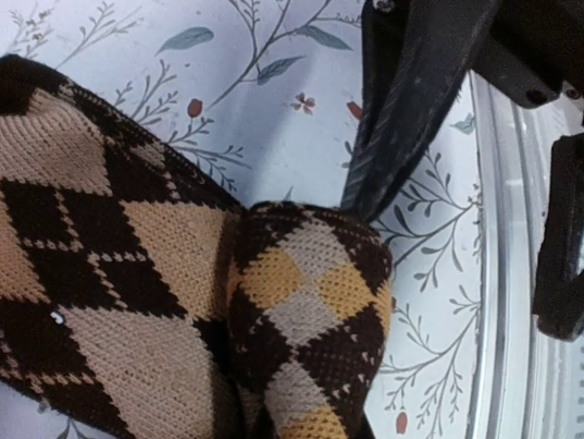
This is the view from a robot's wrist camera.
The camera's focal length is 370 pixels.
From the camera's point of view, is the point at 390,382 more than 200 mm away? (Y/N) N
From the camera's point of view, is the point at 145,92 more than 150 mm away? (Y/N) N
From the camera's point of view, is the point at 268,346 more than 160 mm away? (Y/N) N
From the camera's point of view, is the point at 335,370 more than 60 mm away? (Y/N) Y
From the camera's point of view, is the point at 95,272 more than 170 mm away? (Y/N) N
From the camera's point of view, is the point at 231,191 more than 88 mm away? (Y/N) Y
